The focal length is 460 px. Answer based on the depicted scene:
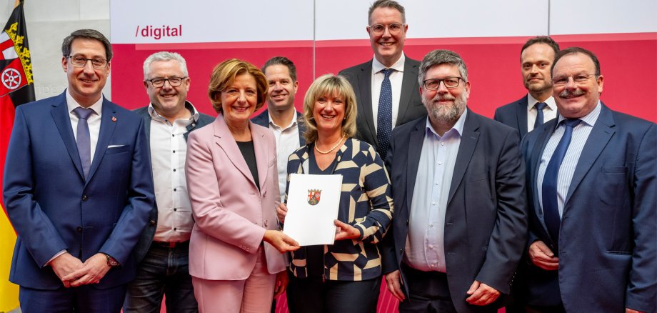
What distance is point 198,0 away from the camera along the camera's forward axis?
471 centimetres

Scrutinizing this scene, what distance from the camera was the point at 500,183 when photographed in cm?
244

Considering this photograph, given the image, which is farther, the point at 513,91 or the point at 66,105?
the point at 513,91

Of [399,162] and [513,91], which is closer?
[399,162]

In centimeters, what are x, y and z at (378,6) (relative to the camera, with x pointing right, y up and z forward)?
(36, 110, 336)

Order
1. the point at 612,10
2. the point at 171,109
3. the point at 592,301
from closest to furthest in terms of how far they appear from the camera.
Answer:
the point at 592,301
the point at 171,109
the point at 612,10

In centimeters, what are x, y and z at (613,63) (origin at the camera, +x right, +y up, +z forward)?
(260, 85, 419)

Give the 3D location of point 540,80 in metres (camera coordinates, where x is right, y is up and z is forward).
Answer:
(1.61, 0.58, 3.47)

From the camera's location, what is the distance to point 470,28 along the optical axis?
4.35 metres

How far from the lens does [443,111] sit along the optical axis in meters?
2.53

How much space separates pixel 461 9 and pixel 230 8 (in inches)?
90.1

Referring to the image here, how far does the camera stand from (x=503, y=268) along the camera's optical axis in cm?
235

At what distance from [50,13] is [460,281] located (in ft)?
16.6

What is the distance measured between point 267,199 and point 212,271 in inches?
19.1

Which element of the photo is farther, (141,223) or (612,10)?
(612,10)

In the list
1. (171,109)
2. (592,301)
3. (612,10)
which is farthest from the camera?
(612,10)

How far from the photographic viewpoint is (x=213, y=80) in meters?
2.59

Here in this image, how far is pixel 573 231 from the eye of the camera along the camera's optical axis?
7.52 ft

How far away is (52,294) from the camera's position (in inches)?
94.9

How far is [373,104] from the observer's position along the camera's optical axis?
3.31m

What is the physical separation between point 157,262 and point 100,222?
0.56m

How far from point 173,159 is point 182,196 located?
249 mm

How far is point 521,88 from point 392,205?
2.48 metres
